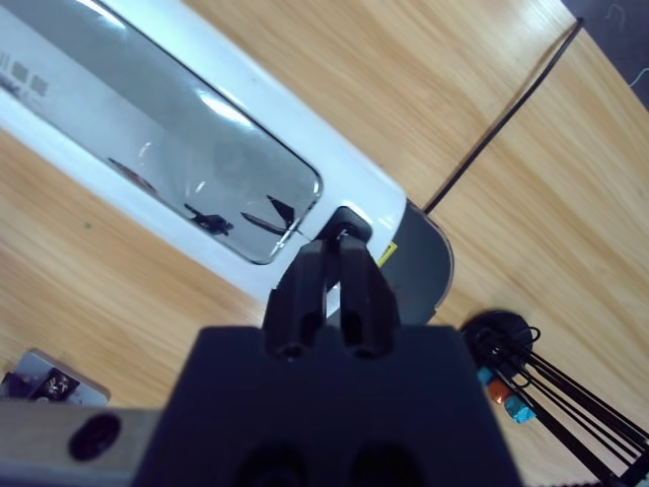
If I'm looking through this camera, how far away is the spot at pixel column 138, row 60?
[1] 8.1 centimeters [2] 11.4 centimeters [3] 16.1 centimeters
2
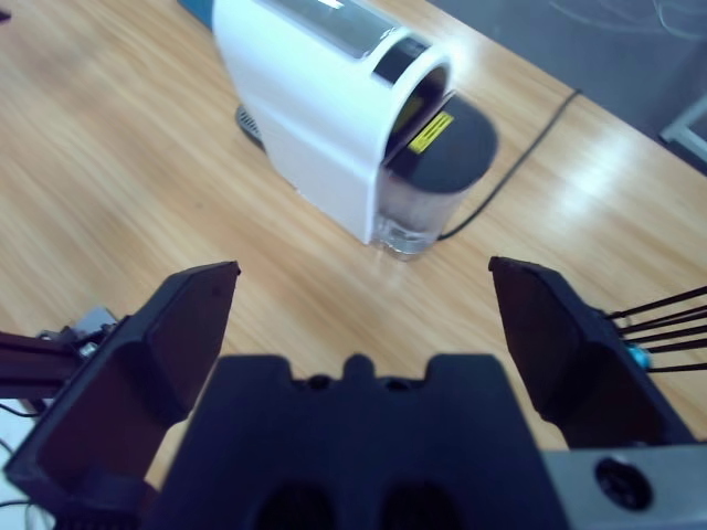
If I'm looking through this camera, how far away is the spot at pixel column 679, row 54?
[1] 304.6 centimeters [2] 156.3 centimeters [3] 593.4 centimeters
2
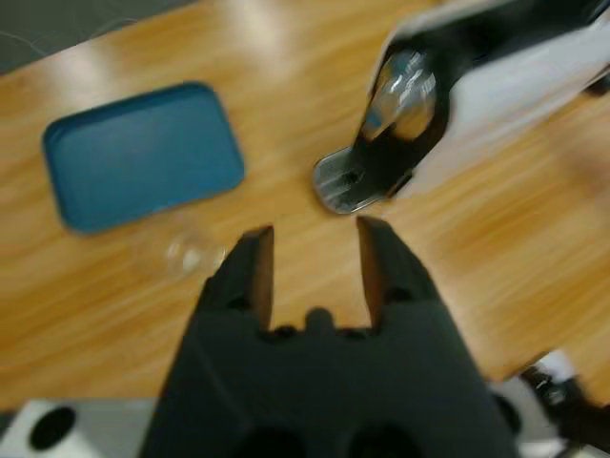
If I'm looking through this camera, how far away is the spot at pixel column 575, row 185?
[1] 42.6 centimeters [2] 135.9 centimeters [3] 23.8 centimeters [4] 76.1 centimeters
1
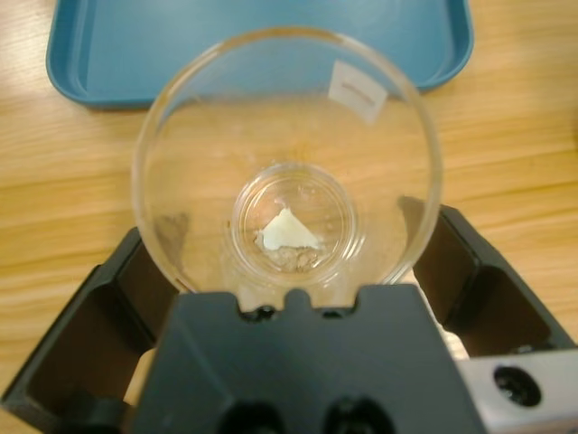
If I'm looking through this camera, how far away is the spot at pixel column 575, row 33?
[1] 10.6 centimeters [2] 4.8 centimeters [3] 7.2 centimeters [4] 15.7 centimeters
4
